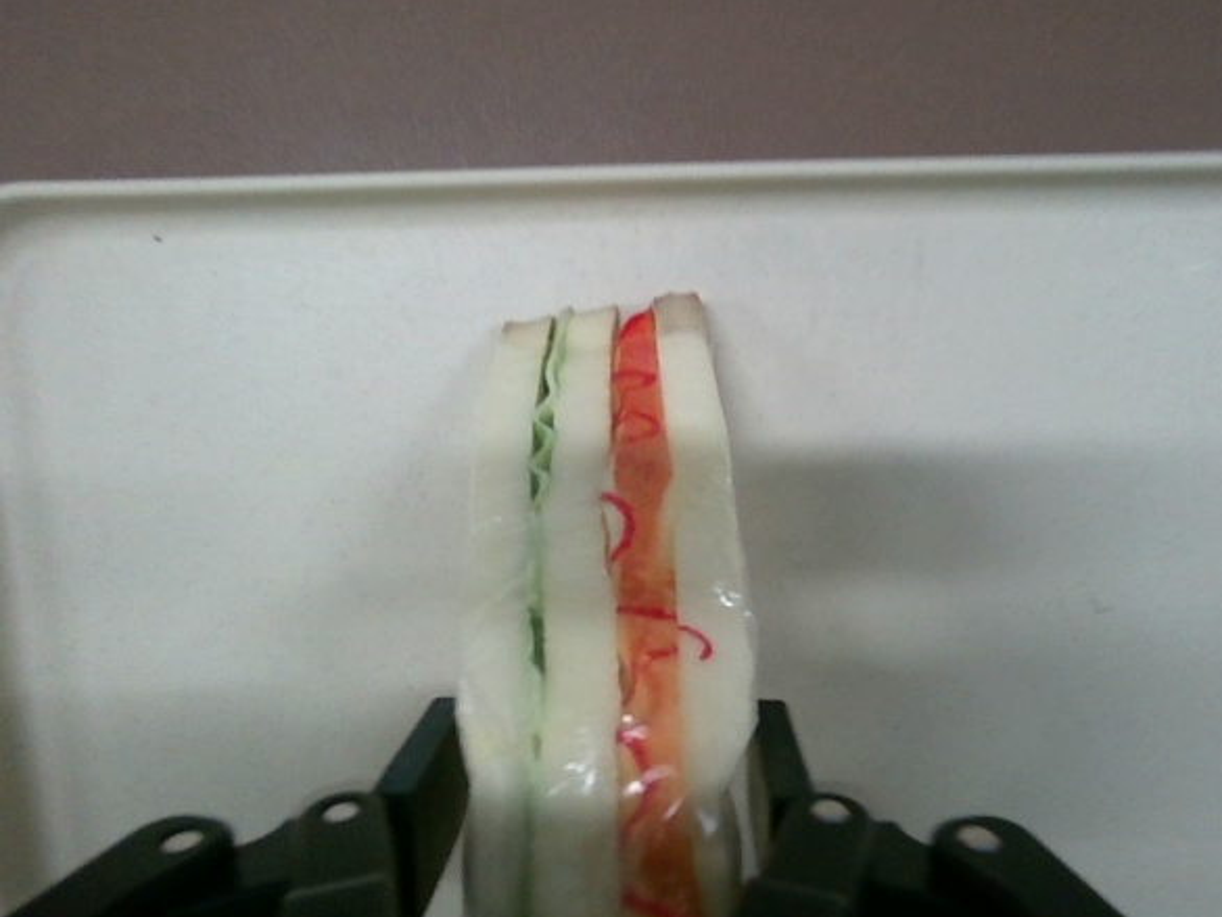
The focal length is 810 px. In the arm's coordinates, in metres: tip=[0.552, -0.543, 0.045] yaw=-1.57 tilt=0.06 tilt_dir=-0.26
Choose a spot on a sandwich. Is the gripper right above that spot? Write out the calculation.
Sandwich: pixel (606, 631)
Where the gripper would land: (614, 734)
Gap right in the picture ≈ 0.001 m
Gap up in the picture ≈ 0.029 m
Picture right, in the arm's axes = (cos(yaw), sin(yaw)) = (cos(-1.57), sin(-1.57)) = (0.001, -1.000)
Picture up, in the arm's axes = (-sin(yaw), cos(yaw)) = (1.000, 0.001)
Move = gap right × picture right + gap up × picture up = 0.001 × (0.001, -1.000) + 0.029 × (1.000, 0.001) = (0.029, -0.001) m
Goal = tip + move = (0.552, -0.543) + (0.029, -0.001) = (0.581, -0.544) m
Distance to move = √(0.029² + (-0.001)²) = 0.029 m
Lined up (within 0.02 m)? 0.029 ≥ 0.02, so no
